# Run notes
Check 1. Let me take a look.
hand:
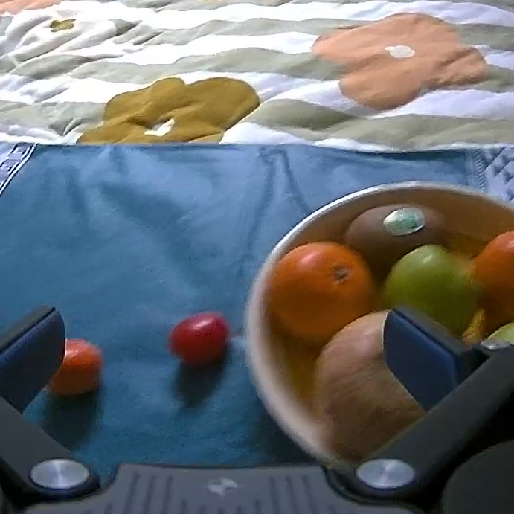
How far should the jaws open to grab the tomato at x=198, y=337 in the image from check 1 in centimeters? 3.6 cm
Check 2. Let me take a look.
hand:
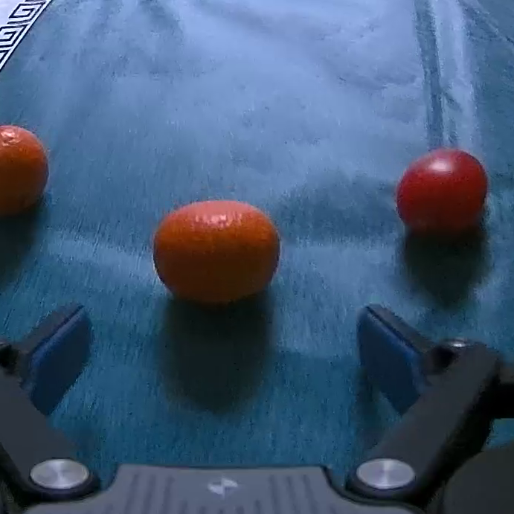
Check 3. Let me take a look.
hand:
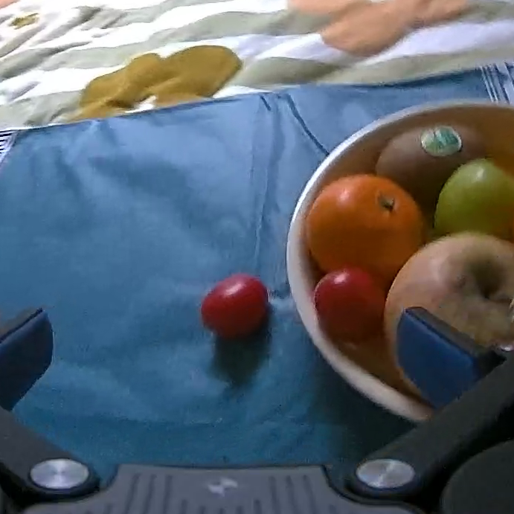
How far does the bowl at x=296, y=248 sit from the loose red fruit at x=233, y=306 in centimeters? 4.1 cm
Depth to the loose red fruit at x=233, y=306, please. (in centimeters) 26.7 cm
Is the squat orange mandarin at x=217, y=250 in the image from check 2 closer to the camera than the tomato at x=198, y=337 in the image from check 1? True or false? true
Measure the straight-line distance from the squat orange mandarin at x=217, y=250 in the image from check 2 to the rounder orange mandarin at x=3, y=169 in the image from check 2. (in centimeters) 9.0 cm
